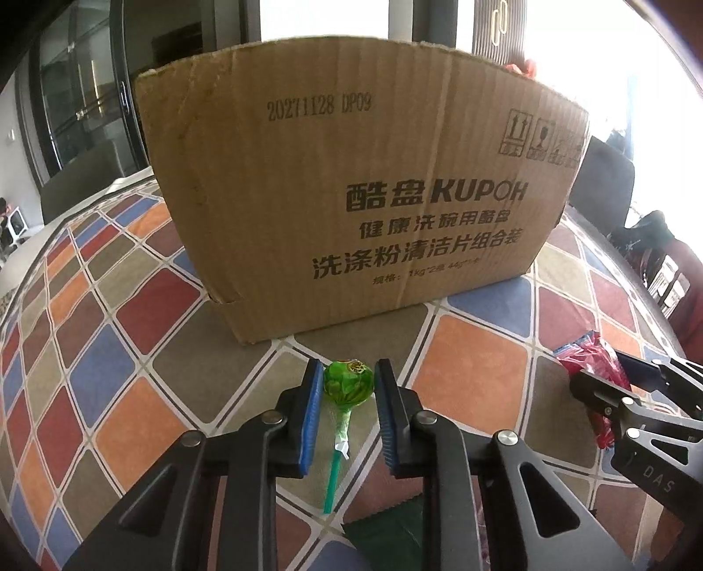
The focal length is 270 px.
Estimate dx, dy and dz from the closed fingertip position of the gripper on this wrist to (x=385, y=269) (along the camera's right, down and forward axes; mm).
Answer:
(19, -50, 6)

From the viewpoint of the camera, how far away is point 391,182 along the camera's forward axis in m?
0.096

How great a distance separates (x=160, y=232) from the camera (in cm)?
24.8

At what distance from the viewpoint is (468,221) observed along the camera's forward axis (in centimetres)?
12.5

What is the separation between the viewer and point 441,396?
0.136 metres

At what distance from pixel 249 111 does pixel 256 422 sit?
9.3 cm

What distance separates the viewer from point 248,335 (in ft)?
0.479

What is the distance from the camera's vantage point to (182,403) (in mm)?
130

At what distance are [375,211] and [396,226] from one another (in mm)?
15

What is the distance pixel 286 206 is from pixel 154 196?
383 millimetres

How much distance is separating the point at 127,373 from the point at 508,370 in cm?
25.6

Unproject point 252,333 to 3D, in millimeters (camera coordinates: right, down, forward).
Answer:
(-54, 20, 145)

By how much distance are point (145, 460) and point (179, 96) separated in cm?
17.6

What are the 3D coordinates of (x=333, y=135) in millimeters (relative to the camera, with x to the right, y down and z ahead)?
(-5, -53, 76)

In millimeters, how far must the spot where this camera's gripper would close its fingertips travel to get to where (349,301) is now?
38

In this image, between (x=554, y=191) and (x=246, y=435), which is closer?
(x=246, y=435)

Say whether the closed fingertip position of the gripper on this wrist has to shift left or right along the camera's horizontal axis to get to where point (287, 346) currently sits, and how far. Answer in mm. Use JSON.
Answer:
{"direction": "left", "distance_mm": 36}

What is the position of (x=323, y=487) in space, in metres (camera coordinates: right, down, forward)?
(-0.012, 0.090, 0.106)

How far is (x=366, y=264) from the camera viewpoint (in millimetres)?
129

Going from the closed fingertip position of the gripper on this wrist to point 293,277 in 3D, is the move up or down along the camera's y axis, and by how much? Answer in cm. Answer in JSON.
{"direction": "up", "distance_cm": 4.4}

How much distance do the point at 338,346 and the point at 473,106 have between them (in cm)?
14.1

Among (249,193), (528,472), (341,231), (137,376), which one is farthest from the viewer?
(137,376)

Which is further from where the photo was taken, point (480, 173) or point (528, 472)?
point (480, 173)

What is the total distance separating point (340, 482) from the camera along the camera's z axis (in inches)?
4.22

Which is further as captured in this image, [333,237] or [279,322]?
[279,322]

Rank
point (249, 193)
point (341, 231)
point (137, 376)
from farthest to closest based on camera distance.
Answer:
point (137, 376) > point (341, 231) > point (249, 193)

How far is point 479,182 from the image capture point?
10.5cm
